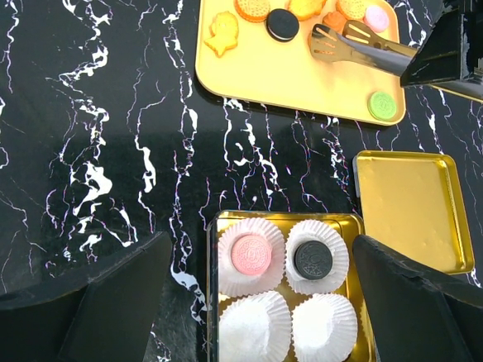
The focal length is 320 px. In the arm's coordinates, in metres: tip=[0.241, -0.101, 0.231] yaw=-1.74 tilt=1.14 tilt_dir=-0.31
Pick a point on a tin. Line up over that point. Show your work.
Tin: pixel (212, 314)
Spot straight below the gripper: (204, 265)
Error right in the image: about 0.007 m
Error up in the image: about -0.047 m
Image right, in the arm's axes = (cos(yaw), sin(yaw)) = (cos(-1.74), sin(-1.74)) = (-0.168, -0.986)
Image up, in the arm's axes = (-sin(yaw), cos(yaw)) = (0.986, -0.168)
Move = error right * image right + error up * image up = 0.007 * (-0.168, -0.986) + (-0.047) * (0.986, -0.168) = (-0.048, 0.001) m
Target = tip + move = (0.241, -0.101) + (-0.048, 0.001) = (0.193, -0.100) m
Distance to move = sqrt((-0.048)^2 + 0.001^2) = 0.048 m
Lined up to begin with (within 0.02 m)? 0.048 >= 0.02, so no
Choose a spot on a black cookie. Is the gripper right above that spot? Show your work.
Black cookie: pixel (313, 258)
Spot straight below the gripper: (204, 265)
Error right in the image: about 0.121 m
Error up in the image: about 0.011 m
Image right, in the arm's axes = (cos(yaw), sin(yaw)) = (cos(-1.74), sin(-1.74)) = (-0.168, -0.986)
Image up, in the arm's axes = (-sin(yaw), cos(yaw)) = (0.986, -0.168)
Move = error right * image right + error up * image up = 0.121 * (-0.168, -0.986) + 0.011 * (0.986, -0.168) = (-0.009, -0.121) m
Target = tip + move = (0.241, -0.101) + (-0.009, -0.121) = (0.232, -0.222) m
Distance to move = sqrt((-0.009)^2 + (-0.121)^2) = 0.121 m
Lined up (within 0.02 m)? 0.121 >= 0.02, so no
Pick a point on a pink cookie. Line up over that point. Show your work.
Pink cookie: pixel (251, 253)
Spot straight below the gripper: (204, 265)
Error right in the image: about 0.048 m
Error up in the image: about 0.014 m
Image right, in the arm's axes = (cos(yaw), sin(yaw)) = (cos(-1.74), sin(-1.74)) = (-0.168, -0.986)
Image up, in the arm's axes = (-sin(yaw), cos(yaw)) = (0.986, -0.168)
Move = error right * image right + error up * image up = 0.048 * (-0.168, -0.986) + 0.014 * (0.986, -0.168) = (0.006, -0.050) m
Target = tip + move = (0.241, -0.101) + (0.006, -0.050) = (0.247, -0.151) m
Distance to move = sqrt(0.006^2 + (-0.050)^2) = 0.050 m
Lined up to begin with (within 0.02 m)? 0.050 >= 0.02, so no
